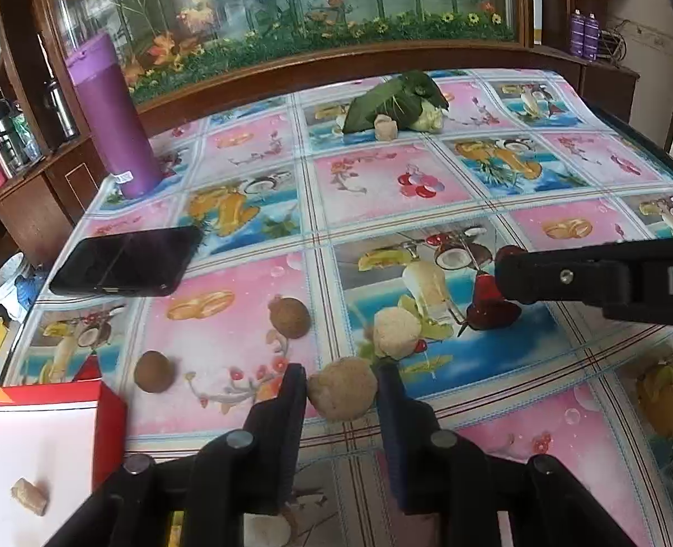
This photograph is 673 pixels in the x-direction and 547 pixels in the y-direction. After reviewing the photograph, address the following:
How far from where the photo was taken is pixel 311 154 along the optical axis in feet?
1.227

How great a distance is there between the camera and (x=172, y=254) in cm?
26.6

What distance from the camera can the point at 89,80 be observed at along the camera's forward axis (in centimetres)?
27.0

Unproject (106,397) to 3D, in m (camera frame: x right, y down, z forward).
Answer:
(-0.133, 0.070, 0.156)

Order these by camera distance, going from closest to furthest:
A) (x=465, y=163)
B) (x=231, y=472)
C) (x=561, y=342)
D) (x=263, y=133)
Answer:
(x=231, y=472) < (x=561, y=342) < (x=465, y=163) < (x=263, y=133)

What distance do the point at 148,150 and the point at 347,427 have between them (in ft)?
1.327

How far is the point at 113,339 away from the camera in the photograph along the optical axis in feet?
0.726

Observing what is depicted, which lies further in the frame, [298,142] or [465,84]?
[465,84]

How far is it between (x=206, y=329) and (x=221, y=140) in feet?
1.097

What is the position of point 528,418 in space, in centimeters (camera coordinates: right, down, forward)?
(9.7, 7.2, 14.3)

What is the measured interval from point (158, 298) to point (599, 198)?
0.404 meters

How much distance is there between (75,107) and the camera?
3.094 feet

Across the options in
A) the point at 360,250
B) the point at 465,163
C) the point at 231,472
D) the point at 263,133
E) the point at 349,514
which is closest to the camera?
the point at 231,472

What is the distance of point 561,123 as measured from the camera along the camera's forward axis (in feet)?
1.264

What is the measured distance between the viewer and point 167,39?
0.912 meters

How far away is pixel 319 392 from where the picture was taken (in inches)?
4.51

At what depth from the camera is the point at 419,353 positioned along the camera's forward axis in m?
0.182

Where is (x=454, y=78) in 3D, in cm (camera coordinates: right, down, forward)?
(18.2, -30.6, 45.2)

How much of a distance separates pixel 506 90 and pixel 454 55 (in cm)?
80.8

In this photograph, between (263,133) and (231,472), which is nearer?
(231,472)

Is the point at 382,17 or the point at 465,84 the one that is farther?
the point at 382,17

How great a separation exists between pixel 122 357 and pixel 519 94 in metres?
0.596

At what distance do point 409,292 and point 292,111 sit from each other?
1.183 ft
